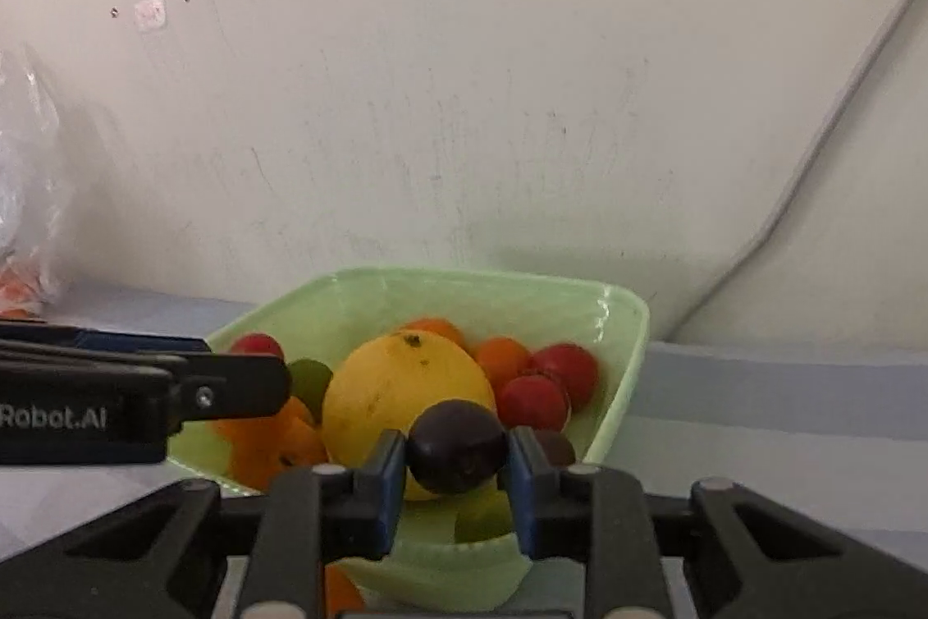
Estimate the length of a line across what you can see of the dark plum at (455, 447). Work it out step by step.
Actual size ≈ 2.2 cm
Opposite edges: (427, 408), (483, 485)
Size in pixels = √((483 − 427)² + (485 − 408)²) = 95 px
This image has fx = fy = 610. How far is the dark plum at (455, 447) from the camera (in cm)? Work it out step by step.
Distance from the camera = focal length × actual size ÷ size in pixels = 610 × 2.2 ÷ 95 = 14.1 cm
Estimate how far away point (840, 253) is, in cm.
26.2
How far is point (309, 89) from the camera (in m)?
0.326
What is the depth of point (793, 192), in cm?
25.9
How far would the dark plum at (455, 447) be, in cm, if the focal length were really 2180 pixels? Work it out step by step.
Distance from the camera = focal length × actual size ÷ size in pixels = 2180 × 2.2 ÷ 95 = 50.5 cm
